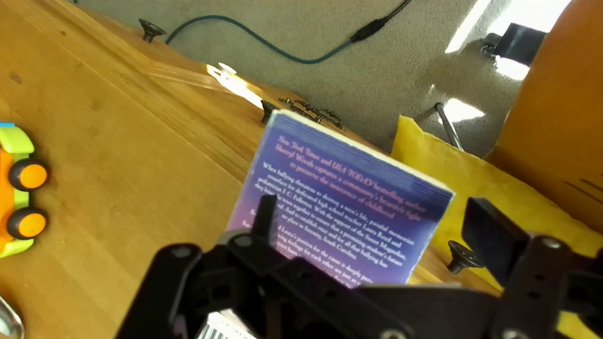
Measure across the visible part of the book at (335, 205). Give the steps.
Actual size ≈ 10.1 cm
Endpoints: (251, 165), (425, 249)
Apparent size = √((425 − 251)² + (249 − 165)²) = 193 px
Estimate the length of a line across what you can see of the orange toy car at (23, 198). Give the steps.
Actual size ≈ 10.7 cm
Endpoints: (23, 132), (23, 250)
Apparent size = 250 − 132 = 118 px
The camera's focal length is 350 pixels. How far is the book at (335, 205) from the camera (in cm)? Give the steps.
Distance from the camera = focal length × actual size ÷ apparent size = 350 × 10.1 ÷ 193 = 18.3 cm
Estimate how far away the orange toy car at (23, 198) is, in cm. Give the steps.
Distance from the camera = focal length × actual size ÷ apparent size = 350 × 10.7 ÷ 118 = 31.7 cm
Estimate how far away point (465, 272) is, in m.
0.300
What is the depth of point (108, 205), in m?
0.287
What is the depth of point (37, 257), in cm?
32.6
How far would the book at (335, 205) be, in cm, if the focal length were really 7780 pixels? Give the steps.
Distance from the camera = focal length × actual size ÷ apparent size = 7780 × 10.1 ÷ 193 = 407.1 cm
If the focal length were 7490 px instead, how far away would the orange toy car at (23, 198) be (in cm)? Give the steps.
Distance from the camera = focal length × actual size ÷ apparent size = 7490 × 10.7 ÷ 118 = 679.2 cm
